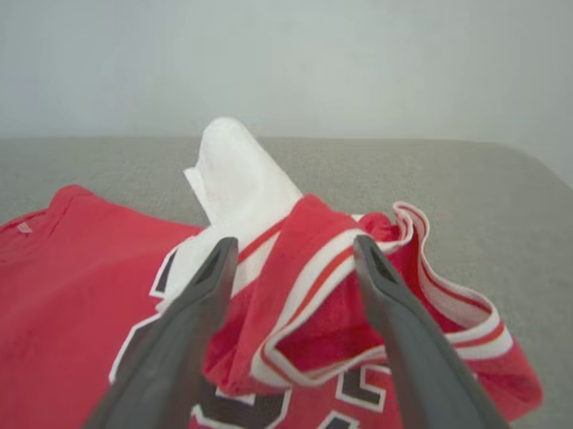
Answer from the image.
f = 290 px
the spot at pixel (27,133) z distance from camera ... 563 millimeters.
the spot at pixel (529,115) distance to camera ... 520 millimeters.
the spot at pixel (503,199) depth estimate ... 280 millimeters.
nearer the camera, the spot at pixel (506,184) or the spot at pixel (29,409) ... The spot at pixel (29,409).
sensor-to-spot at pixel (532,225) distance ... 250 millimeters.
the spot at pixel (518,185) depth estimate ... 304 millimeters.
